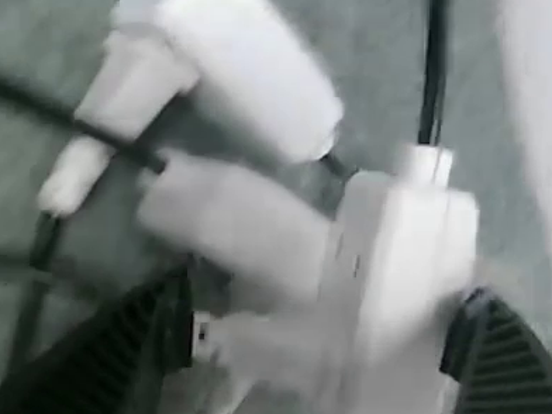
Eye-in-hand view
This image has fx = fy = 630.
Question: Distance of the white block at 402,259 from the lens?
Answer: The white block at 402,259 sits about 13.6 cm away.

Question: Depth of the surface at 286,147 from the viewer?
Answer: It's 14.5 cm away.

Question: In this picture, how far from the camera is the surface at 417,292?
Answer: Looks like 13.8 cm.

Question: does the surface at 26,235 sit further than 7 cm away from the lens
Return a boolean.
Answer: true

